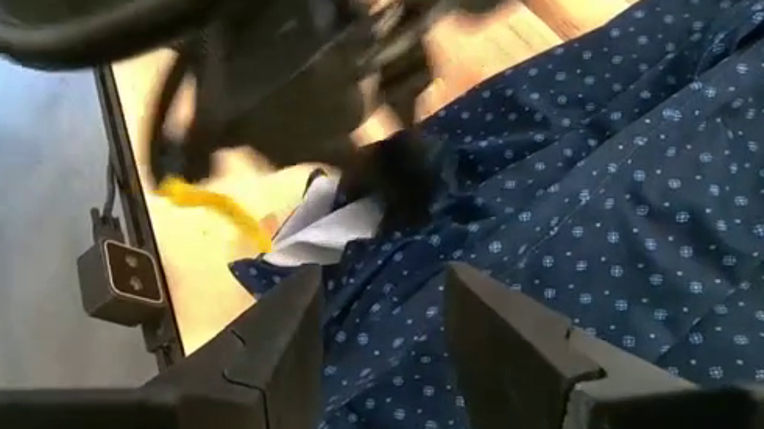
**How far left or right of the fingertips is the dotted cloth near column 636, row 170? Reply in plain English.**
The side-to-side move that centers the gripper on the dotted cloth is 4.8 inches right.

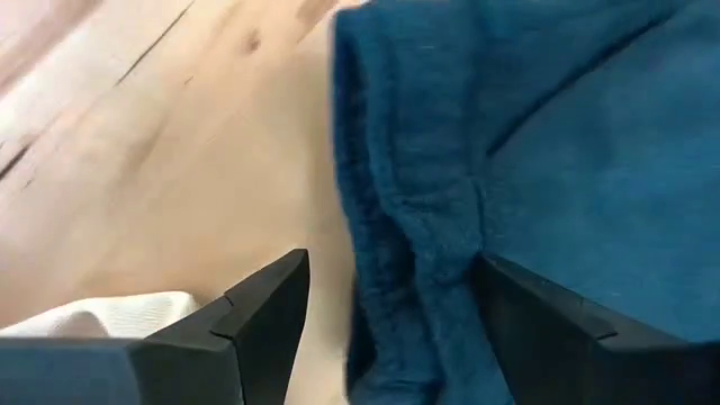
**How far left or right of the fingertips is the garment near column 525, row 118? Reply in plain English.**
The side-to-side move that centers the gripper on the garment near column 525, row 118 is 2.0 inches right.

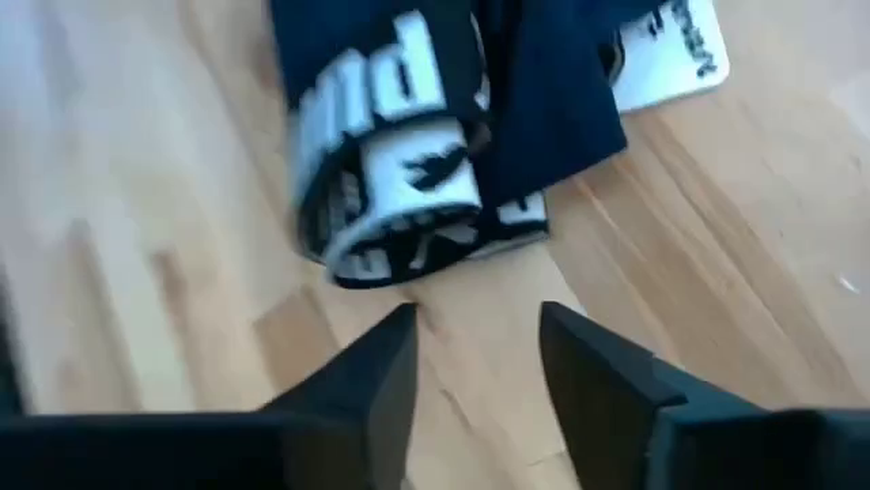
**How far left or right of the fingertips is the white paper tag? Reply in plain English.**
The side-to-side move that centers the gripper on the white paper tag is 2.5 inches right.

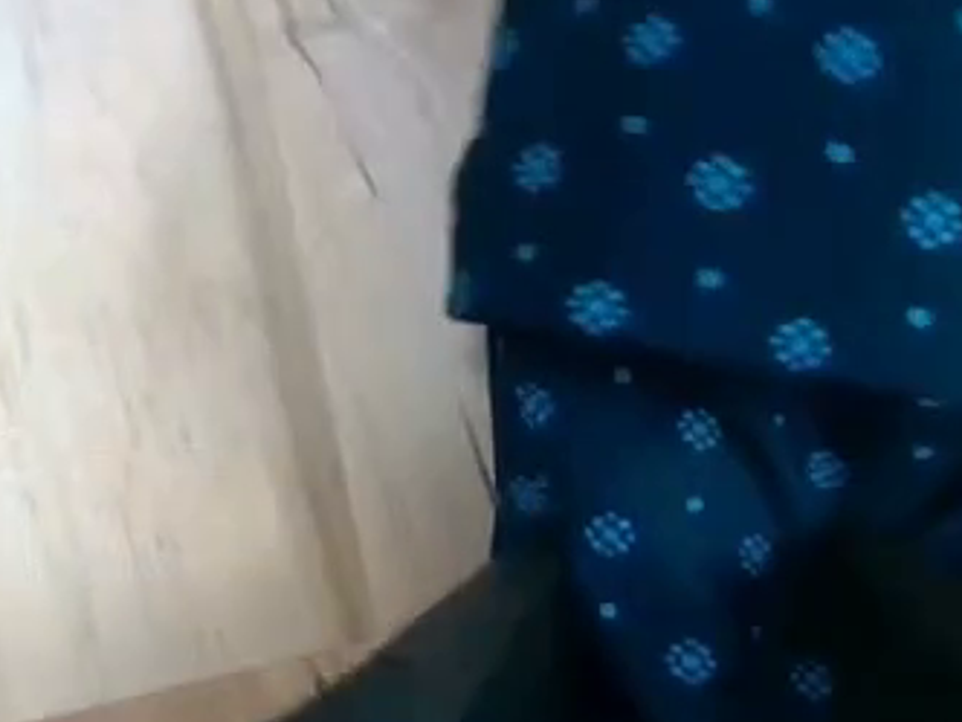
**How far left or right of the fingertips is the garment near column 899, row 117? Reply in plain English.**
The side-to-side move that centers the gripper on the garment is 0.8 inches right.

